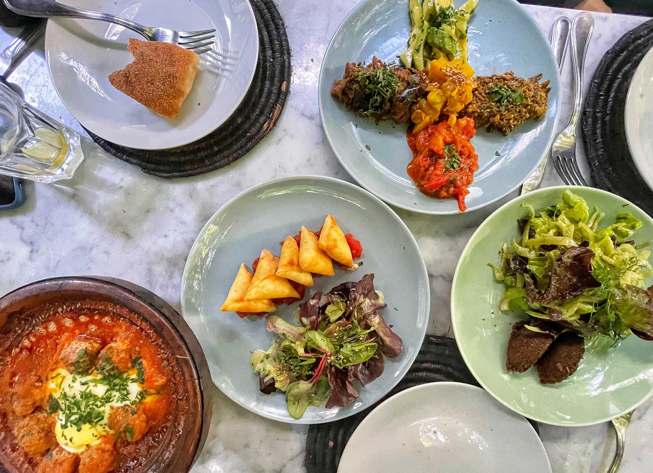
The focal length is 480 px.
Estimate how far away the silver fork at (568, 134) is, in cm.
54.7
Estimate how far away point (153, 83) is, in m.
0.490
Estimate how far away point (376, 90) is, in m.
0.500
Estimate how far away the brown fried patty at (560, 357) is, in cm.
50.0
